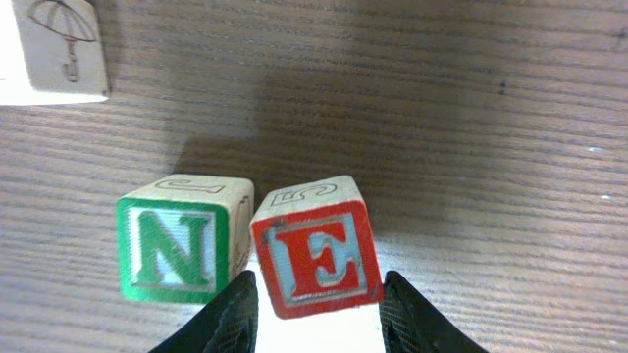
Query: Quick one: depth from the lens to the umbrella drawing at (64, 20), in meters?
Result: 0.086 m.
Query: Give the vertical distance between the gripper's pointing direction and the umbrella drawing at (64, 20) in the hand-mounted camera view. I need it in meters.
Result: Up by 0.073 m.
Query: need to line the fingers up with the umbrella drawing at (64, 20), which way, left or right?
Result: Left.
